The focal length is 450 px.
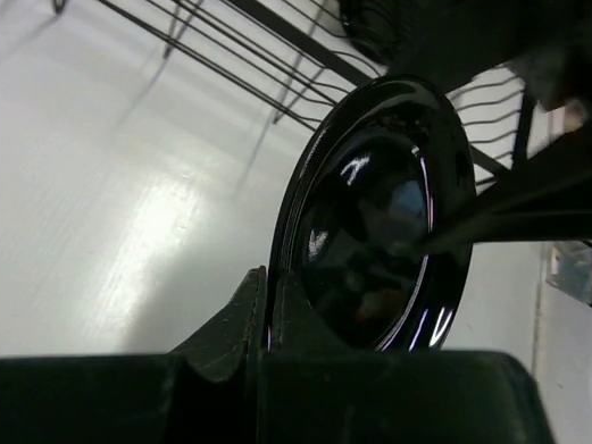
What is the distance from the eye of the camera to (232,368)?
7.1 cm

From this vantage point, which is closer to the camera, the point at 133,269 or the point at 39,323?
the point at 39,323

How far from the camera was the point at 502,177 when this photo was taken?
0.169 meters

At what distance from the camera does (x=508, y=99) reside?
0.651 meters

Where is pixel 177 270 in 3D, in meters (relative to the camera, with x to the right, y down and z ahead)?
(-0.101, 0.042, 0.378)

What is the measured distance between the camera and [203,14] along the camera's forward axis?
0.461 m

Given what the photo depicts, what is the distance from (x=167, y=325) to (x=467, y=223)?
10.45 inches

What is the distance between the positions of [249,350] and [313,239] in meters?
0.098

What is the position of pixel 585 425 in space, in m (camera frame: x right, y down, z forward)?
(0.350, 0.246, 0.529)

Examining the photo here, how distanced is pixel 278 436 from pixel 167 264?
362 mm

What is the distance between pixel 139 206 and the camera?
1.245ft

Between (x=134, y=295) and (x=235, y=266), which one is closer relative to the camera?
(x=134, y=295)

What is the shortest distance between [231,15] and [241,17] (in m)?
0.012

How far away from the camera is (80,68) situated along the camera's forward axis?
0.390 metres

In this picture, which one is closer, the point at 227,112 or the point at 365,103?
the point at 365,103

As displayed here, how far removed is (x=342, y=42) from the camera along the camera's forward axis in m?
0.537

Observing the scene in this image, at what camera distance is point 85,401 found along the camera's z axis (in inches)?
1.26

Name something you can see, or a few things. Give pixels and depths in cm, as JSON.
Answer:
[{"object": "plate", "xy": [377, 227], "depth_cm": 20.4}]
